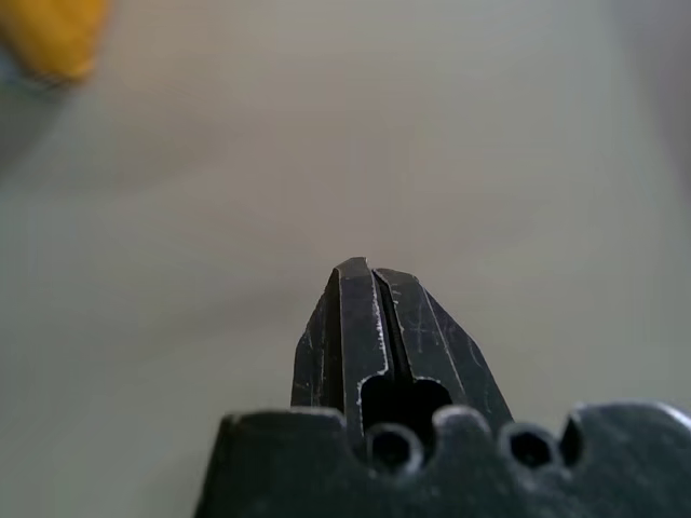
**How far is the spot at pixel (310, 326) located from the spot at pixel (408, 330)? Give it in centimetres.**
1.7cm

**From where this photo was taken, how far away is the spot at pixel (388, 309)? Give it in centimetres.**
7.3cm

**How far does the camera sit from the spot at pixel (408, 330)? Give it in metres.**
0.068m

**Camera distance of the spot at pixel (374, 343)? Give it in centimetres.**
6.5cm

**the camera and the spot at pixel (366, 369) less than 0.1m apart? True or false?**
true

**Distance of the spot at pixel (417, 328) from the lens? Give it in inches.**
2.7in

